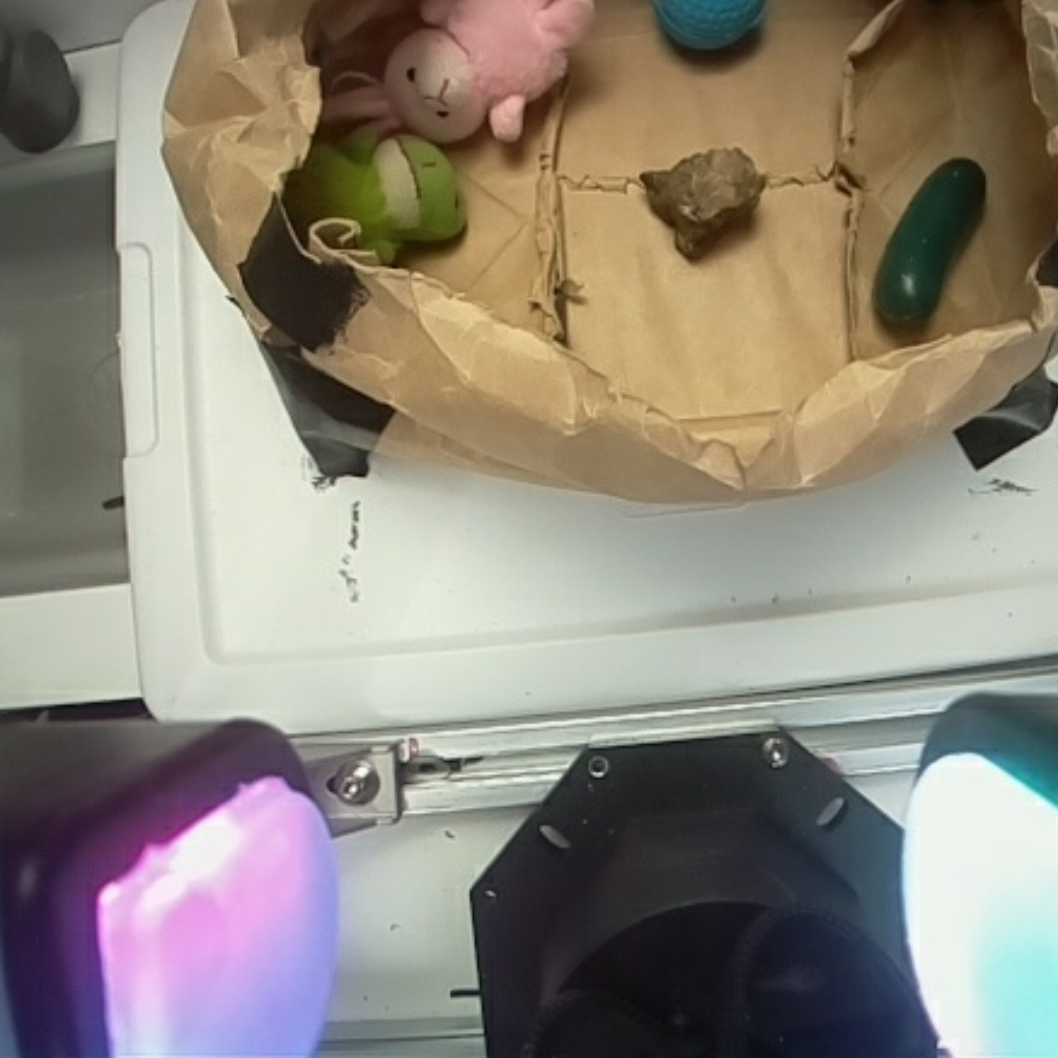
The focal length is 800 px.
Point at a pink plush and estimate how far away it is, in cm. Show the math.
Location: (502, 30)
Opposite edges: (420, 7), (522, 118)
Apparent span = sqrt((522 - 420)**2 + (118 - 7)**2) = 151 px
Actual span ~ 5.3 cm
Depth = focal length * actual span / apparent span = 800 * 5.3 / 151 = 28.1 cm
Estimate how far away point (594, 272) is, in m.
0.301
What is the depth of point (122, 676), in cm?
30.3
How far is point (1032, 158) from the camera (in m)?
0.291
